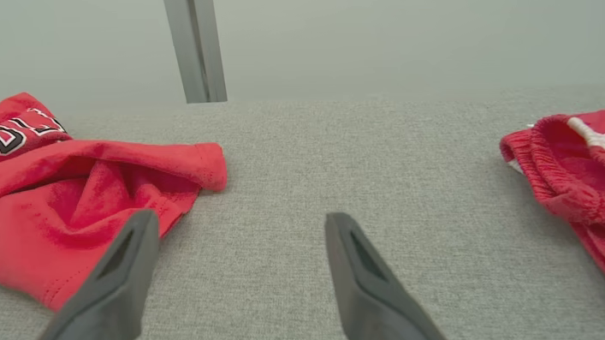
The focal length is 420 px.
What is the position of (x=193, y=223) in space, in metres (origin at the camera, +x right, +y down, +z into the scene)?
(-0.069, 0.034, 0.259)

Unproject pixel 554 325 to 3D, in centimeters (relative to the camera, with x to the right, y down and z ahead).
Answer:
(11.0, 6.9, 20.4)

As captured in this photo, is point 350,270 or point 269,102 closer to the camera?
point 350,270

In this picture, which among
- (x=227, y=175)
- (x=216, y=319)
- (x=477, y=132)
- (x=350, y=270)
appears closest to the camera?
(x=350, y=270)

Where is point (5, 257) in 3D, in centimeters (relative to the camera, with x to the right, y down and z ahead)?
(-15.7, 4.6, 19.8)

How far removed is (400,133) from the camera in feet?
1.156

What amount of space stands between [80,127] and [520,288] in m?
0.388

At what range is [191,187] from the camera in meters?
0.280

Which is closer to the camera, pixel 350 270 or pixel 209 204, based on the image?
pixel 350 270

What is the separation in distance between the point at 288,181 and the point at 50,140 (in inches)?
8.15

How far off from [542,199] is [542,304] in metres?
0.056

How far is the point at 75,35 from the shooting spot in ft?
2.243

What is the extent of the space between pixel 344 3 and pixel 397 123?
375 mm

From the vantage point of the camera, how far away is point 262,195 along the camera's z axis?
0.282 metres

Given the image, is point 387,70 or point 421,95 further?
point 387,70

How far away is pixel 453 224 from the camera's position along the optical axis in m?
0.257

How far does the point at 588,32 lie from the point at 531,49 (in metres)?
0.077

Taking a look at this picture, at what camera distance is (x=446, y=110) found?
15.31 inches

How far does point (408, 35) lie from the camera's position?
0.702 m

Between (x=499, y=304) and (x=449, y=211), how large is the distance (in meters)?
0.067

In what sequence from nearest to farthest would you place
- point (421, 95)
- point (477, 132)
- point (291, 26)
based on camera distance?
point (477, 132)
point (421, 95)
point (291, 26)

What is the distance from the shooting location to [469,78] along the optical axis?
737 millimetres

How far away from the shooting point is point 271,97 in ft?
2.478
